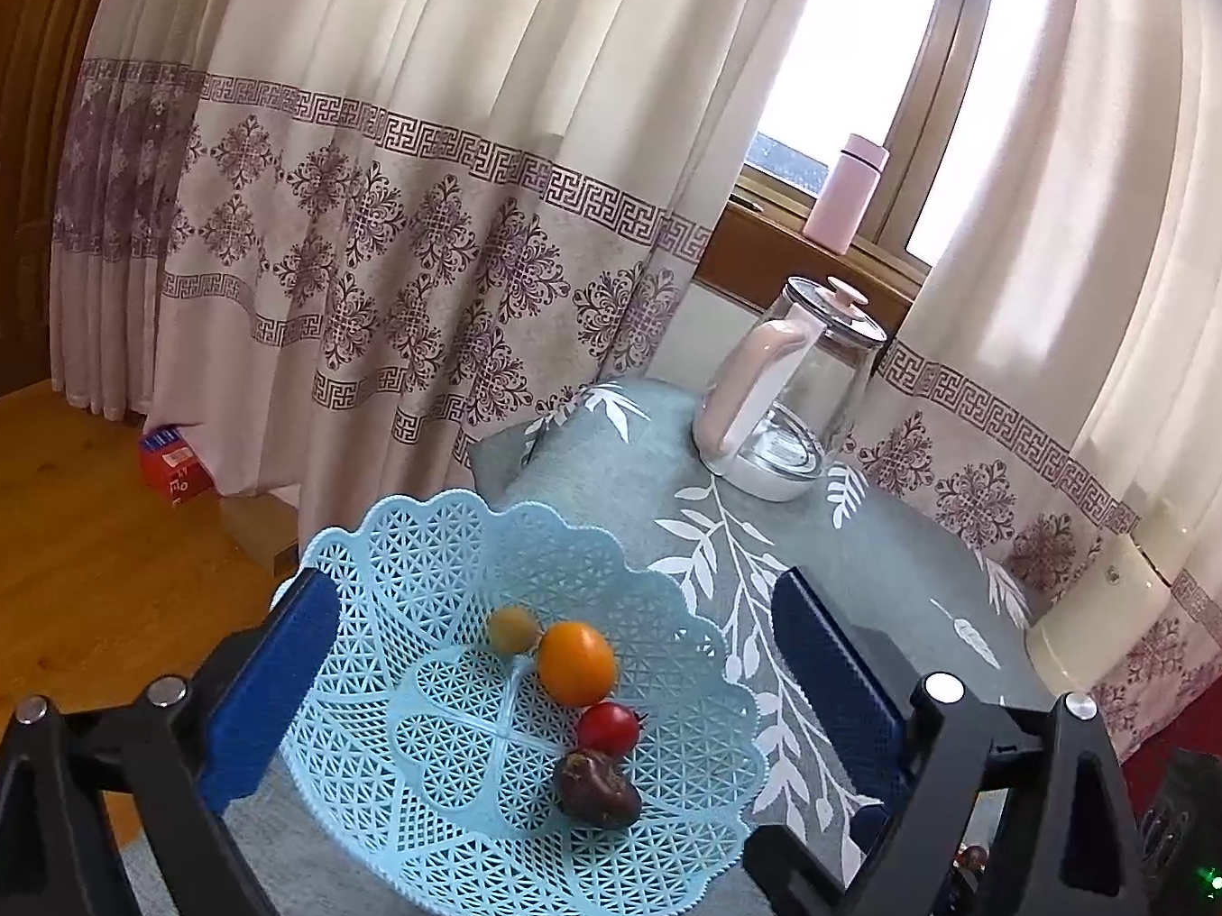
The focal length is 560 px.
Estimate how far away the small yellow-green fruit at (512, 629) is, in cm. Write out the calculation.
True size ≈ 2.8 cm
Opposite edges: (485, 635), (540, 624)
Size in pixels = sqrt((540 - 485)^2 + (635 - 624)^2) = 56 px
Distance = focal length * true size / size in pixels = 560 * 2.8 / 56 = 28.0 cm
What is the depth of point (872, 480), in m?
0.61
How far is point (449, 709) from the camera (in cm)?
22.7
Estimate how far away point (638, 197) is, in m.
0.62
